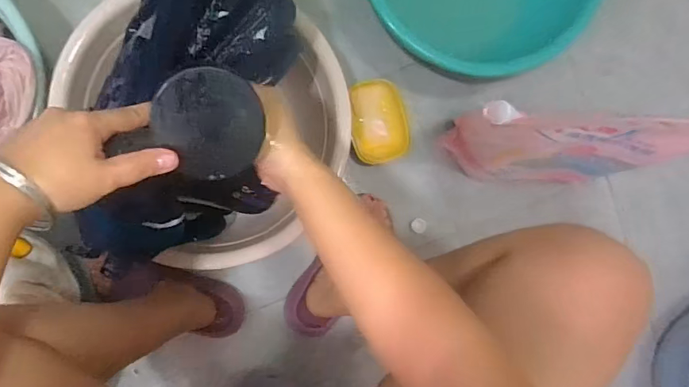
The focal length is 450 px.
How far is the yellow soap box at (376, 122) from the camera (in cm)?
74.4
